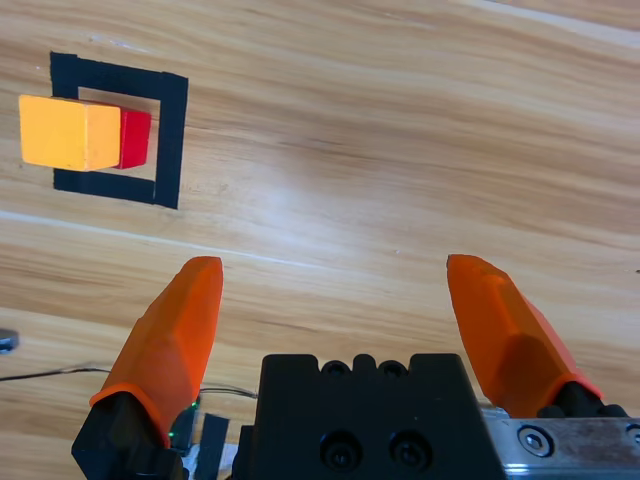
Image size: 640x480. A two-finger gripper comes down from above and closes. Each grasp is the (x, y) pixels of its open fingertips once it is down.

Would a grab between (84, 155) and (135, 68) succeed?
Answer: No

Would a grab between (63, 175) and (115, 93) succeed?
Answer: Yes

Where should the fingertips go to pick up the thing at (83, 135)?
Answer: [[52, 174], [121, 90]]

